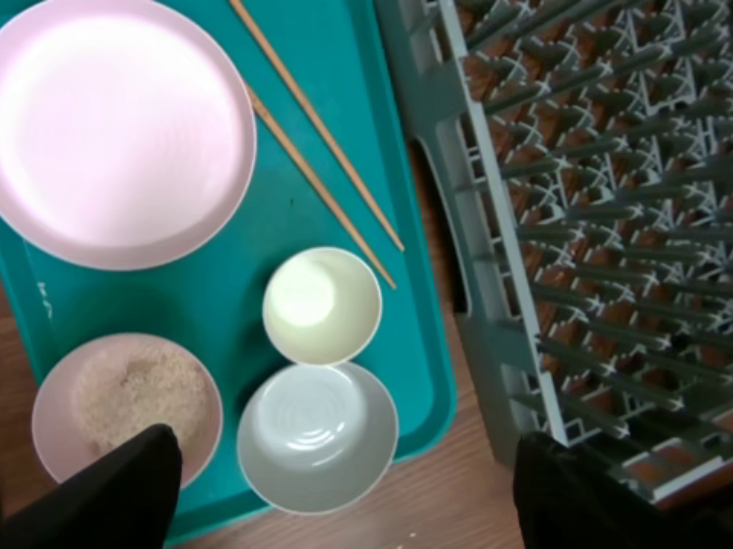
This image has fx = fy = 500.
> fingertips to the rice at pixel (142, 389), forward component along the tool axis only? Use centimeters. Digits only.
21.6
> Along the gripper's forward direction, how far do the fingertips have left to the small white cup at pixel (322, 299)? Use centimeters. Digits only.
21.0
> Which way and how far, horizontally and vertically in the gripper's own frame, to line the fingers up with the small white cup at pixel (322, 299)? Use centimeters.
left by 1.7, then down by 8.2
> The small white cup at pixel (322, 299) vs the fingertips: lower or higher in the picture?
higher
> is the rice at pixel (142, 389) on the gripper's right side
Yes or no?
no
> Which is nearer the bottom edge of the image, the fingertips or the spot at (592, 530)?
the spot at (592, 530)
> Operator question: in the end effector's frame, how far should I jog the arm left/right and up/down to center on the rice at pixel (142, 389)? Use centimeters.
left by 15.1, then down by 16.1
